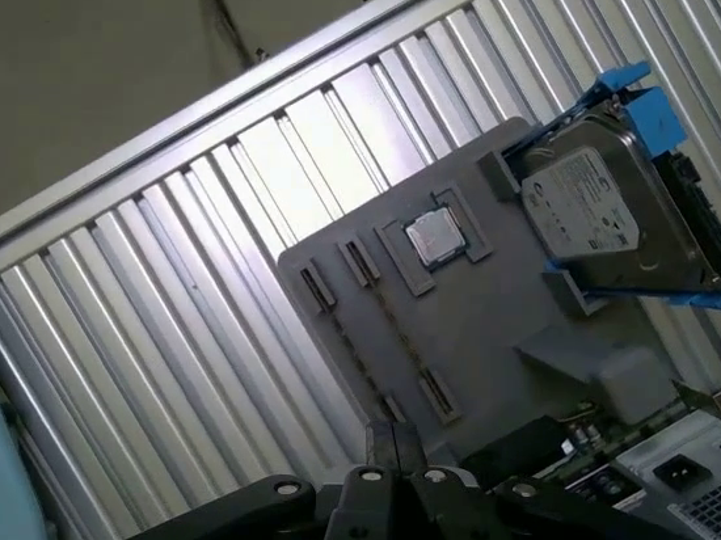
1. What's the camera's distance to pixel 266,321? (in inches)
~14.8 in
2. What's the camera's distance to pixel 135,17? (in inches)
~45.1 in
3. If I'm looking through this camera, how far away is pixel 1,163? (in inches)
~45.1 in
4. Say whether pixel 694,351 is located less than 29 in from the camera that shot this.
yep
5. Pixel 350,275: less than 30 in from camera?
yep
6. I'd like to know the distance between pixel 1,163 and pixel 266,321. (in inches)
~43.4 in
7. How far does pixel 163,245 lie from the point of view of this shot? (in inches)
~14.7 in
